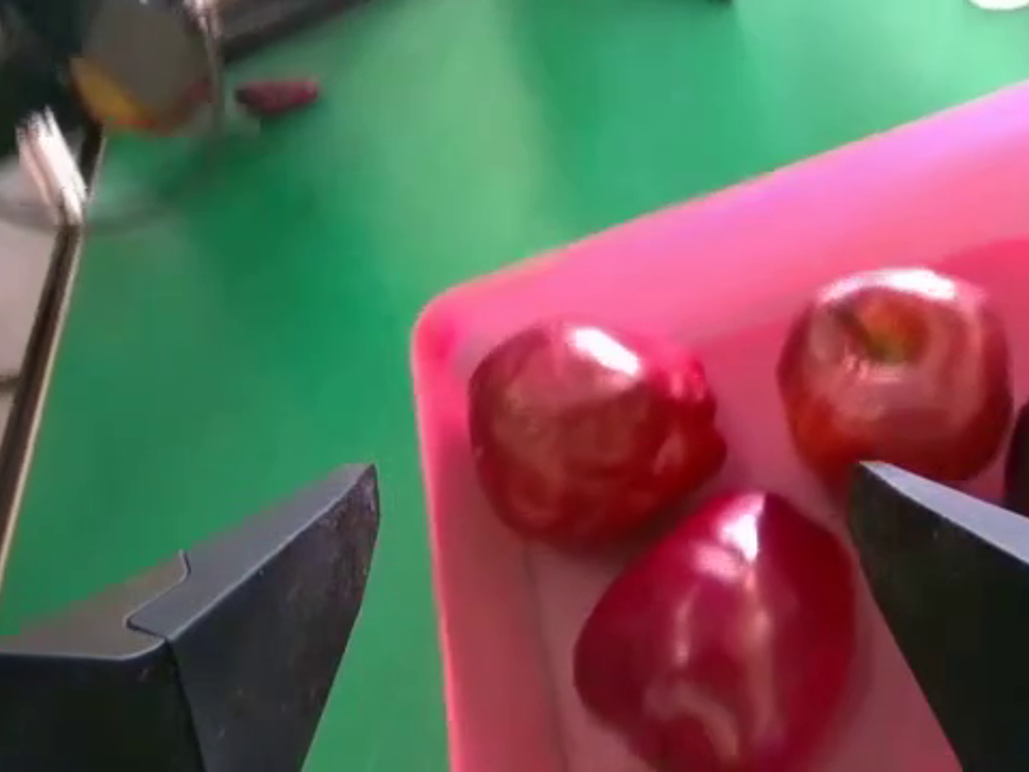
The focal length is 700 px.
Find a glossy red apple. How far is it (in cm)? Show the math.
Location: (712, 655)
Opposite edges: (582, 632), (854, 632)
Size in the image = 854 - 582 = 272 px
True size: about 7.6 cm
Distance from the camera = focal length * true size / size in the image = 700 * 7.6 / 272 = 19.6 cm
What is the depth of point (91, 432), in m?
0.38
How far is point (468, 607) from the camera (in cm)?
21.5
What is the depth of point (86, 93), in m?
0.38
